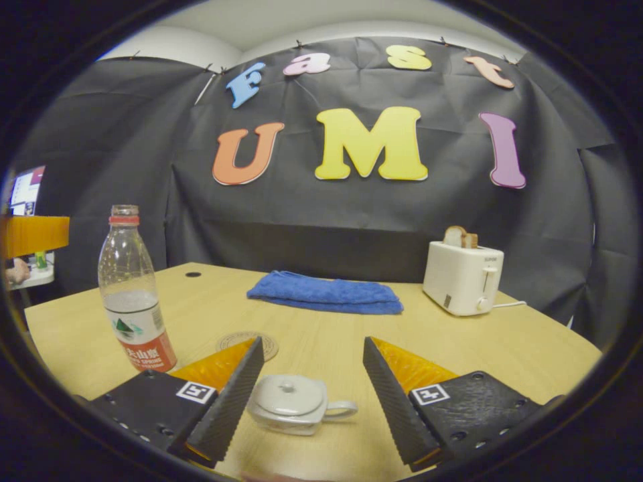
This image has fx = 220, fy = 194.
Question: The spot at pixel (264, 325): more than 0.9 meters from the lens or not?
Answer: no

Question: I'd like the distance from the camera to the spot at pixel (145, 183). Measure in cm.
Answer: approximately 70 centimeters

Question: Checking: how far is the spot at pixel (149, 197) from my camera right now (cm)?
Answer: approximately 73 centimeters

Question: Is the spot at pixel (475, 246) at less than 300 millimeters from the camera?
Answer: no

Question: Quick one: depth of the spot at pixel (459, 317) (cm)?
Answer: approximately 37 centimeters

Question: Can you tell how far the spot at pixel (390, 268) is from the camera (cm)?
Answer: approximately 63 centimeters

